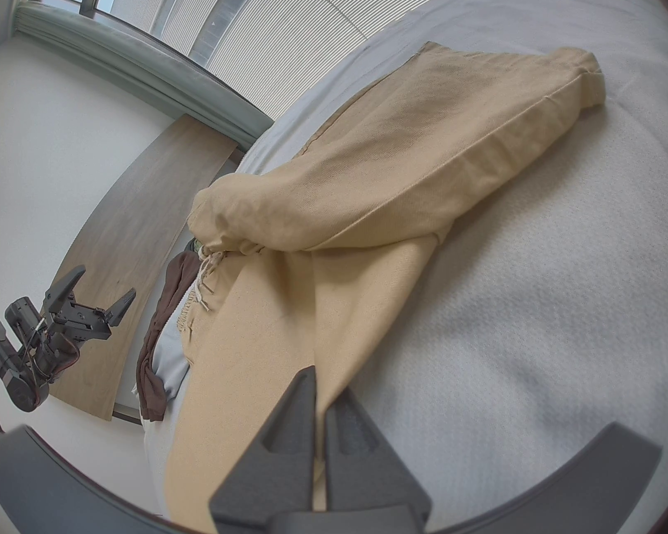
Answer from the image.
in the picture how much farther away the spot at x=243, y=295 is than the spot at x=481, y=263 Answer: 5.7 cm.
Determine the distance from the spot at x=243, y=295 to the spot at x=384, y=212. Answer: 10.3 cm.
Would you say the spot at x=482, y=319 sits under 10 cm away from the camera? True or false? Answer: True.
